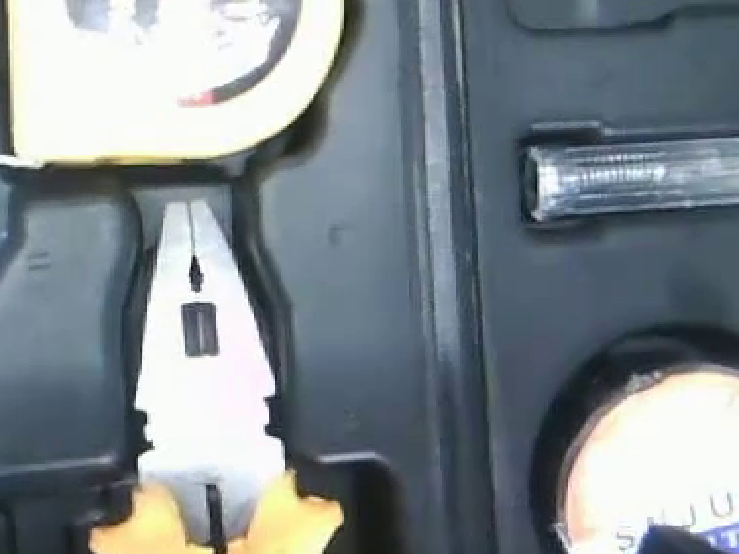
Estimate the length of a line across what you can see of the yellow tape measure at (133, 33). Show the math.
Actual span ~ 5.7 cm
Edges: (8, 33), (341, 33)
Span in the image = 341 - 8 = 333 px
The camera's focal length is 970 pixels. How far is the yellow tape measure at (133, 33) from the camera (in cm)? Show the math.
Depth = focal length * actual span / span in the image = 970 * 5.7 / 333 = 16.6 cm
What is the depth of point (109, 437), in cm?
17.5
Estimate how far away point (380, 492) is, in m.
0.183
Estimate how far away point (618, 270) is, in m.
0.189
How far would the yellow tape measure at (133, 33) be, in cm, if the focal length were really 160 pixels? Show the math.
Depth = focal length * actual span / span in the image = 160 * 5.7 / 333 = 2.7 cm
